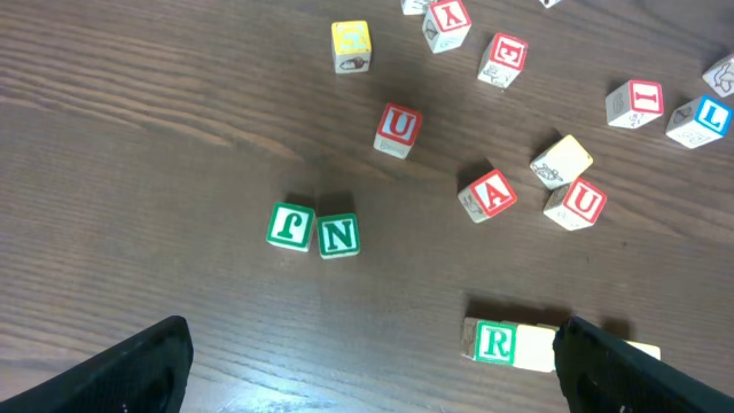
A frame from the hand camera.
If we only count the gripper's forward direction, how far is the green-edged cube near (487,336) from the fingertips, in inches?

approx. 5.1in

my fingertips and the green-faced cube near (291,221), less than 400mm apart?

yes

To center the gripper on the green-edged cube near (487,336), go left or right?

right

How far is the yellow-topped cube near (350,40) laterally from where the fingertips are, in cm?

left by 1.5cm

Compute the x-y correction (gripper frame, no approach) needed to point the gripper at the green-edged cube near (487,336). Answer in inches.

right by 3.4in / down by 5.1in

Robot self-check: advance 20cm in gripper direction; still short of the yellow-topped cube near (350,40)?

yes

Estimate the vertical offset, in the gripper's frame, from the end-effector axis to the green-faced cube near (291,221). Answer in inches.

down by 2.3in

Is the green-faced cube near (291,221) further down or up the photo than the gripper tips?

up

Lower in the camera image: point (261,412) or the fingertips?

point (261,412)

